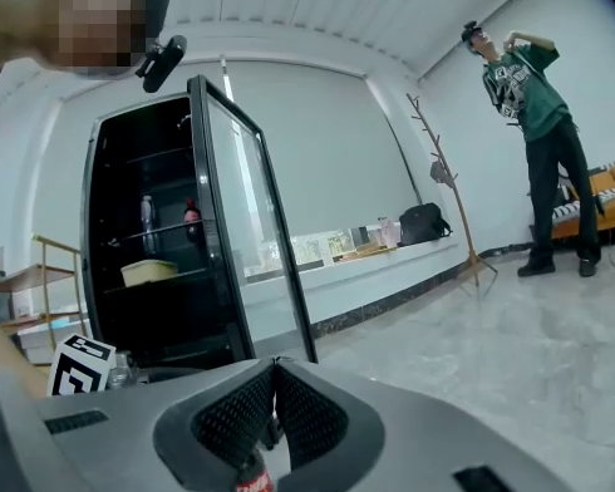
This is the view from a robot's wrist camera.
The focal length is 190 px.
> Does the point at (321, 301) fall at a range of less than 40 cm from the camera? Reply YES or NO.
NO
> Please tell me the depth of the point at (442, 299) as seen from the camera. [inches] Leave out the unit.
44.9
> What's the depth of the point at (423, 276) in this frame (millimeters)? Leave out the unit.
1397
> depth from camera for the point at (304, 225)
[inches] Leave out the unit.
52.0
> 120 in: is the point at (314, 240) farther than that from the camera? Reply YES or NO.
NO
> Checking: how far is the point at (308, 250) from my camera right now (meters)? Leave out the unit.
1.328
